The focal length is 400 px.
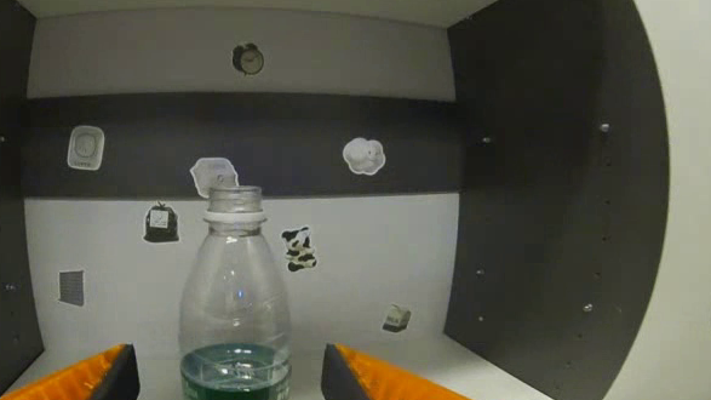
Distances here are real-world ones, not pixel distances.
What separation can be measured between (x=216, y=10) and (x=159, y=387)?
0.45m

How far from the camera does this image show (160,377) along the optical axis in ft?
1.07

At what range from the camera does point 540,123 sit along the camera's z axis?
0.33 metres

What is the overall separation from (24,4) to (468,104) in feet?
1.66

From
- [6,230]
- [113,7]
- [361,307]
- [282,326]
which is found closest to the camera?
[282,326]

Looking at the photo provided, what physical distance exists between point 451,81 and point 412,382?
0.41 m

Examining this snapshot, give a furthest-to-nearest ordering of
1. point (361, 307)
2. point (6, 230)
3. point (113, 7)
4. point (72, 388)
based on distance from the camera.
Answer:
point (361, 307) > point (113, 7) > point (6, 230) > point (72, 388)

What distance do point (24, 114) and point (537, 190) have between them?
512 mm

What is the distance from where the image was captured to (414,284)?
1.479 ft

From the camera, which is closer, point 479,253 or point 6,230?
point 6,230

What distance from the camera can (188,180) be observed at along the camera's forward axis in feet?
1.14

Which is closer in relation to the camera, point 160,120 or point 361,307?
point 160,120

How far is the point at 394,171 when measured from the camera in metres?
0.43

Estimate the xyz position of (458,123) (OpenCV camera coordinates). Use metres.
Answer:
(0.130, -0.102, 0.457)

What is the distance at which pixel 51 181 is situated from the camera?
29.1 centimetres

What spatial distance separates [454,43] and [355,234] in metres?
0.29

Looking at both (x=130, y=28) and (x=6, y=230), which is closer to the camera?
(x=6, y=230)

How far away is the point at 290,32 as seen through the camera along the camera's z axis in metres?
0.38

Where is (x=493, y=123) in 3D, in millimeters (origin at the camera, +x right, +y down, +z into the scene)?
(155, -89, 398)

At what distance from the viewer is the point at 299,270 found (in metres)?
0.40

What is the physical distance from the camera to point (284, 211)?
0.38 meters

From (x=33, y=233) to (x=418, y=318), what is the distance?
45.3 cm

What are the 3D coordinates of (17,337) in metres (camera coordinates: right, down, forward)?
(-0.307, 0.163, 0.243)
